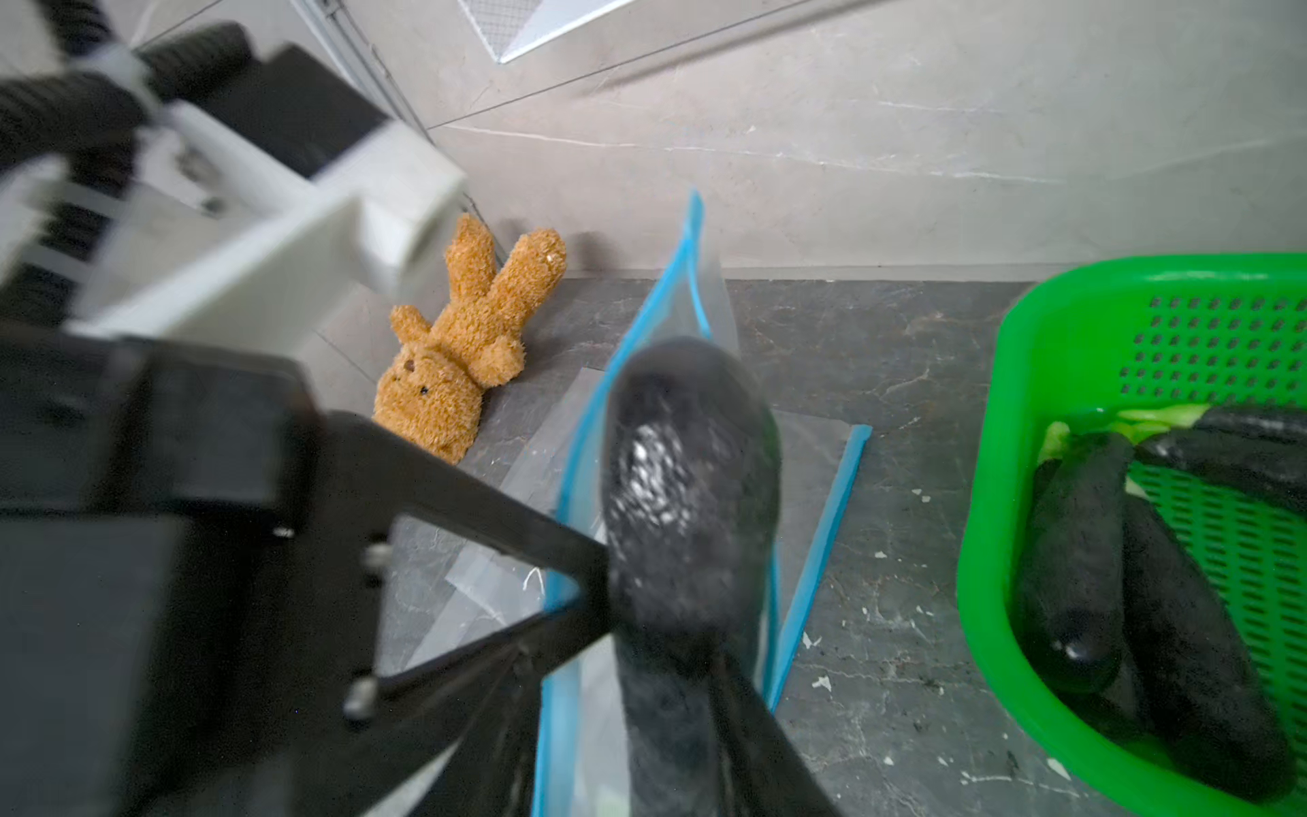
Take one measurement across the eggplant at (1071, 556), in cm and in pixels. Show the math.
True span ≈ 13.9 cm
Edge pixels: (1065, 692), (1077, 438)
Span in pixels = √((1077 - 1065)² + (692 - 438)²) = 254 px
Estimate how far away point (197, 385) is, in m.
0.060
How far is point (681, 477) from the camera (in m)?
0.086
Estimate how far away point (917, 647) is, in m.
0.282
